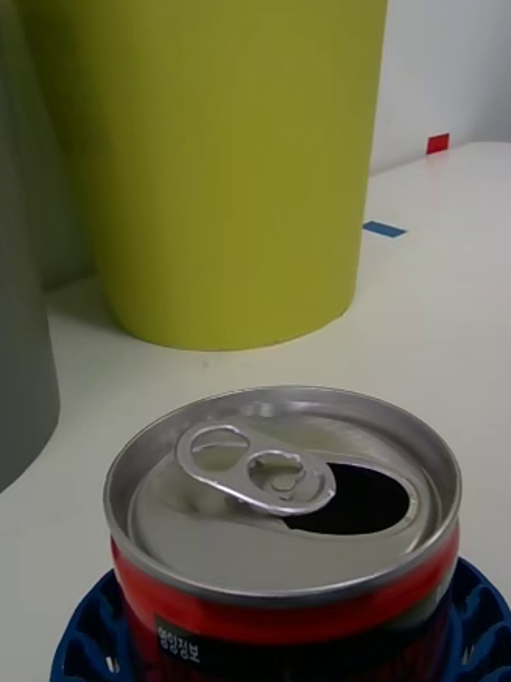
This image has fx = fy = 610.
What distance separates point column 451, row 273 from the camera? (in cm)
It's about 39.5 centimetres away.
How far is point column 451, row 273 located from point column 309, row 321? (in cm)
Around 12.0 centimetres, point to point.
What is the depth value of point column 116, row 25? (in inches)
I'd estimate 9.8 inches.
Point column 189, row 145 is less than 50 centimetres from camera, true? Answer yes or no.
Yes.
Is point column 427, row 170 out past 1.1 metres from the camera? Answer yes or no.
No.
